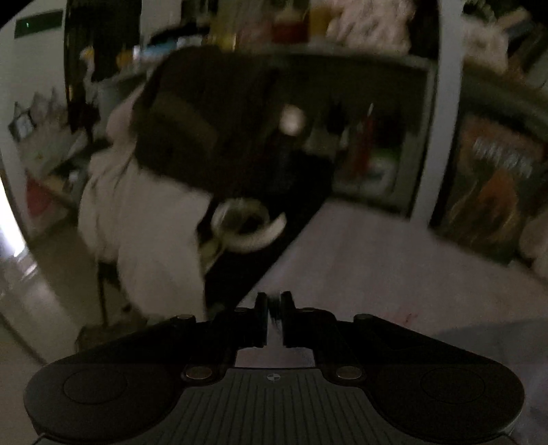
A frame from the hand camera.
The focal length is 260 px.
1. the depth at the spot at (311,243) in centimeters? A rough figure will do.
About 38 centimeters
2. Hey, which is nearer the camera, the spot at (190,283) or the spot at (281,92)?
The spot at (190,283)
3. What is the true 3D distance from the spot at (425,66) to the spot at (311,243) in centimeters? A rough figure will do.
About 38 centimeters
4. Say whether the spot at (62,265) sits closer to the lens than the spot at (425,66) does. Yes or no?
No
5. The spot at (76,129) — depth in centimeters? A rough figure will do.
About 140 centimeters
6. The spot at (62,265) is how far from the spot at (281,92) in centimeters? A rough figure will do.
About 172 centimeters
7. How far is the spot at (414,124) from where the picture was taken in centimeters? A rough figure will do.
About 41 centimeters
